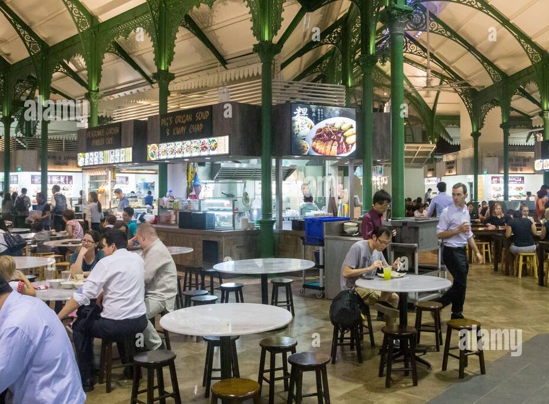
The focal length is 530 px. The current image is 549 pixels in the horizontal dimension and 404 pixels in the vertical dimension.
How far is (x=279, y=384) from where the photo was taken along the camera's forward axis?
4.89 meters

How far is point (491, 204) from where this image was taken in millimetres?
13996

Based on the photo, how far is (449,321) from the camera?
5057 millimetres

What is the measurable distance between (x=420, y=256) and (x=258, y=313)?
914 cm

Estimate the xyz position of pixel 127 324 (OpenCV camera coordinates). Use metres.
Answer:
(-1.21, 1.02, 4.47)

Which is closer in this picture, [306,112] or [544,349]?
[544,349]

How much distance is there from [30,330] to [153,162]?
37.1ft

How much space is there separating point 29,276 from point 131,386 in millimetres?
4405

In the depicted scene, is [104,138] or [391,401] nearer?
[391,401]

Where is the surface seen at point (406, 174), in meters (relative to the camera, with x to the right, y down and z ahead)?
(6.00, -1.23, 23.70)

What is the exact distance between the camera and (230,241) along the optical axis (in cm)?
1074

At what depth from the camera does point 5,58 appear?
1959 centimetres

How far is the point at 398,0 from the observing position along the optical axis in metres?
7.85

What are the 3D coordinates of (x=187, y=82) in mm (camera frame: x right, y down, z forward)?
(-2461, -3388, 15408)

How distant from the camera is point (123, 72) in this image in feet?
56.3

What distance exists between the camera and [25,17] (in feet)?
55.3

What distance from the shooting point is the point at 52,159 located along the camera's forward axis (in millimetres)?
21079

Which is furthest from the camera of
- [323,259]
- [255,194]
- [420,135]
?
[420,135]

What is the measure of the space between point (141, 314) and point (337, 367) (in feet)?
6.46

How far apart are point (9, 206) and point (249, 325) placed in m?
15.8

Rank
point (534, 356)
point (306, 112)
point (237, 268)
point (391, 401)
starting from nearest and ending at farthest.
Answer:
1. point (391, 401)
2. point (534, 356)
3. point (237, 268)
4. point (306, 112)

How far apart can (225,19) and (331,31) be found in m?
2.91

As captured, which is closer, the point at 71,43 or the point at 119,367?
the point at 119,367
